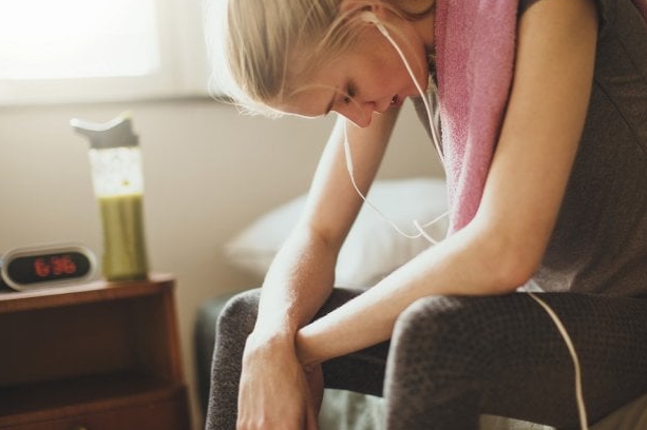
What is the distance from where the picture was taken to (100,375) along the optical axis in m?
1.47

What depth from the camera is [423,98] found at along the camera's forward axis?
35.8 inches

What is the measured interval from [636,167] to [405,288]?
274mm

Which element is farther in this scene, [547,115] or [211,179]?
[211,179]

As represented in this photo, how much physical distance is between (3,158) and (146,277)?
496 millimetres

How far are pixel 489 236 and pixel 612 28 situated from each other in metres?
0.27

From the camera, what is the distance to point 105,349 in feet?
5.06

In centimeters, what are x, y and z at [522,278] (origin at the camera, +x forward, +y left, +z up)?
(70, -17, -5)

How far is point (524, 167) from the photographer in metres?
0.70

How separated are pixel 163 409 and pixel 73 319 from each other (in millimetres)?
373

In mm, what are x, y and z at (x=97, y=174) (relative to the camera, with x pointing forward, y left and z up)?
(1344, 366, 66)

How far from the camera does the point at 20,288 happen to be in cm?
127

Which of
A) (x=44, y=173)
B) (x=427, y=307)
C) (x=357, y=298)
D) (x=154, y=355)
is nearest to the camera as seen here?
(x=427, y=307)

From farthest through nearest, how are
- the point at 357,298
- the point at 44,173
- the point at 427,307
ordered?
the point at 44,173 > the point at 357,298 > the point at 427,307

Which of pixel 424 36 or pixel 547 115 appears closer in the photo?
pixel 547 115

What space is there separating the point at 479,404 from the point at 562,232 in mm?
276

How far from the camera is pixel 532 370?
2.19ft

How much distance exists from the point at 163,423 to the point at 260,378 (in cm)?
47

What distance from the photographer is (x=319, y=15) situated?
2.70 feet

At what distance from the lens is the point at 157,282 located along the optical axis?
128 centimetres

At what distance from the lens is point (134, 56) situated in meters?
1.79

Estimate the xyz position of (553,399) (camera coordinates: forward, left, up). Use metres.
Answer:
(0.71, -0.20, -0.16)

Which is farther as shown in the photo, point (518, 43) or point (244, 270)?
point (244, 270)
